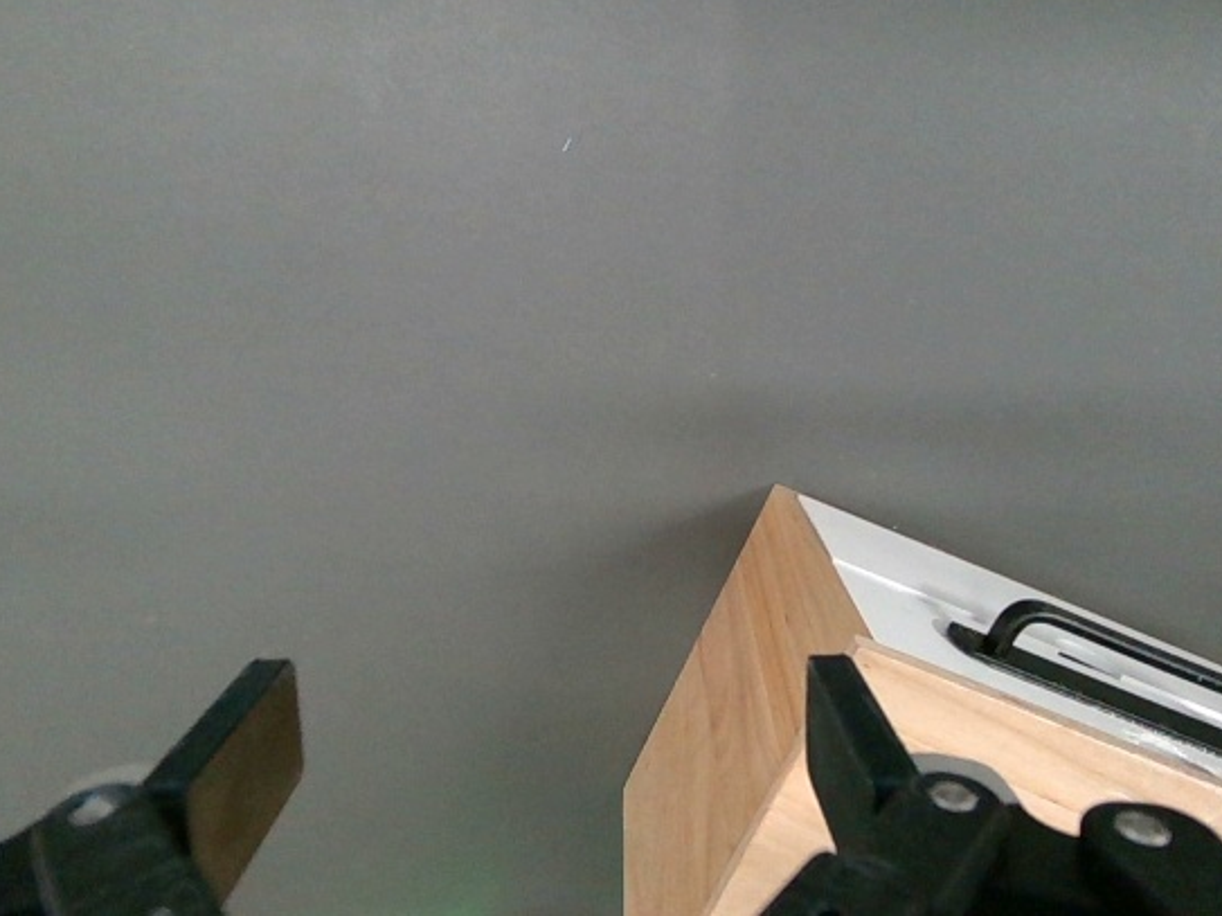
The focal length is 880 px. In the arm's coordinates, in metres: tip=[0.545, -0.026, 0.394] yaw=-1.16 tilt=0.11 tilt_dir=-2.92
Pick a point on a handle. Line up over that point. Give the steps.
Handle: at (1144, 656)
Going straight down, the gripper lands at: (607, 358)
Error right in the picture ≈ 0.265 m
Error up in the picture ≈ -0.124 m
Picture right, in the arm's axes = (cos(yaw), sin(yaw)) = (cos(-1.16), sin(-1.16)) = (0.399, -0.917)
Picture up, in the arm's axes = (-sin(yaw), cos(yaw)) = (0.917, 0.399)
Move = error right * picture right + error up * picture up = 0.265 * (0.399, -0.917) + (-0.124) * (0.917, 0.399) = (-0.008, -0.292) m
Target = tip + move = (0.545, -0.026) + (-0.008, -0.292) = (0.537, -0.318) m
Length of the move = sqrt((-0.008)^2 + (-0.292)^2) = 0.292 m
Lined up already (within 0.02 m)? 0.292 >= 0.02, so no
